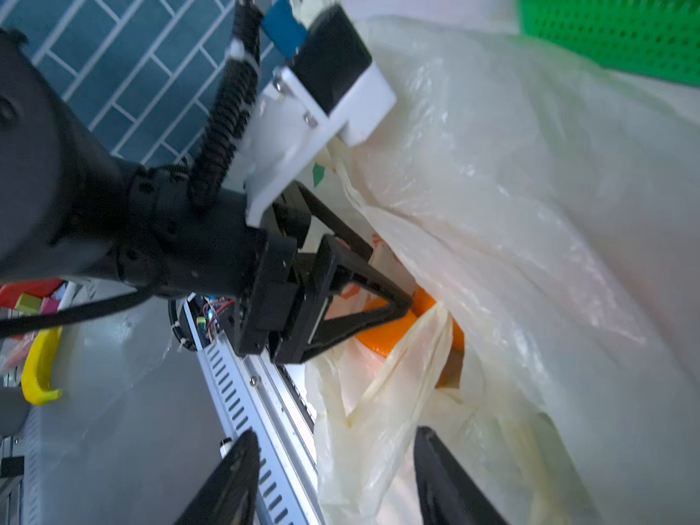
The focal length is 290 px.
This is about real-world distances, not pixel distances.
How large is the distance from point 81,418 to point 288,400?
38.0 centimetres

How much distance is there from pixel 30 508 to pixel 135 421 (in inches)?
9.46

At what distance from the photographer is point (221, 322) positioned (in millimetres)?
357

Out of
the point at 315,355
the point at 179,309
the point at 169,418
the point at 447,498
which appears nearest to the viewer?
the point at 447,498

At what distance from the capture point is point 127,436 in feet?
1.196

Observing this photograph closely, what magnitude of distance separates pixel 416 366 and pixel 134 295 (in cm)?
13.8

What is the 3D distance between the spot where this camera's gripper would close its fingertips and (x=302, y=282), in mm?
66

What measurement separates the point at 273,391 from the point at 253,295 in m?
0.208

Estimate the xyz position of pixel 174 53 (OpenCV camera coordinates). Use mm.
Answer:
(-279, -309, 464)

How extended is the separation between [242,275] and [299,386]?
0.192m

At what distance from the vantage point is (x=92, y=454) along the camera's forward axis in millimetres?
381

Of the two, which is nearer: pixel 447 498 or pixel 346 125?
pixel 447 498

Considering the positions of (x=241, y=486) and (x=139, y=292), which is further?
(x=139, y=292)

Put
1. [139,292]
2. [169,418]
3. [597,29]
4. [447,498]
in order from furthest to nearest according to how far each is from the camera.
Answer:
[169,418], [597,29], [139,292], [447,498]

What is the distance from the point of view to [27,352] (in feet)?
1.752

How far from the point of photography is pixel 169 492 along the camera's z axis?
1.015 feet

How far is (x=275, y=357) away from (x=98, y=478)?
0.431m

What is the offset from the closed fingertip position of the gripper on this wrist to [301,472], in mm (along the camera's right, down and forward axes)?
(-38, 126, 169)

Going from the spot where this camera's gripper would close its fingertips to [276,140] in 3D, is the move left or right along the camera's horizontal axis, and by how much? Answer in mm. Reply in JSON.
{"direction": "left", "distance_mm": 27}

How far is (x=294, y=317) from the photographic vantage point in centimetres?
13.8

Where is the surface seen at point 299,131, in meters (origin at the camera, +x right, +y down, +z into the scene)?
(-0.023, -0.055, 0.134)

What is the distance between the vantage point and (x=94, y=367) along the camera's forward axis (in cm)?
44.6

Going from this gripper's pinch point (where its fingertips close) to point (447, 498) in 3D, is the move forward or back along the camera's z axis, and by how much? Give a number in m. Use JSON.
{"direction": "back", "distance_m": 0.026}

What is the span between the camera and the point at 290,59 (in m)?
0.122

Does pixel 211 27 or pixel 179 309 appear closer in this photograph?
pixel 179 309

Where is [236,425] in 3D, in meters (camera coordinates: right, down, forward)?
(-0.123, 0.165, 0.305)

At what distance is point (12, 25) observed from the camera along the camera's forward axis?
0.351 meters
